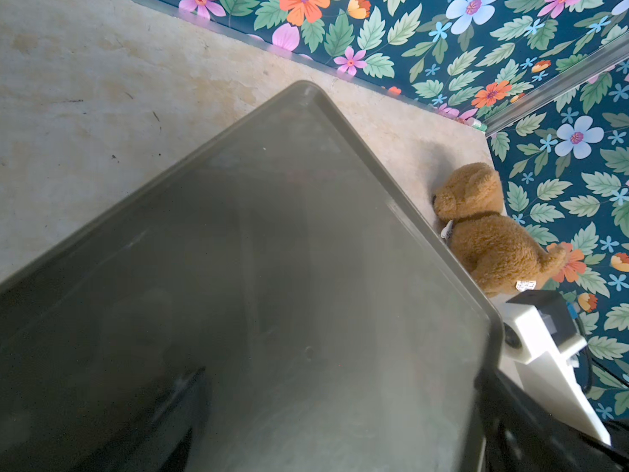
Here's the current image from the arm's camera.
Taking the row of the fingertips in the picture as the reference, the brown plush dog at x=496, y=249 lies above it.
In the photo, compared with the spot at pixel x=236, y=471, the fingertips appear higher.
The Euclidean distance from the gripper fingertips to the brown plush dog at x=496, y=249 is 426 millimetres.
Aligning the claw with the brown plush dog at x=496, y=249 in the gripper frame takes 235 millimetres to the right and 152 millimetres down.
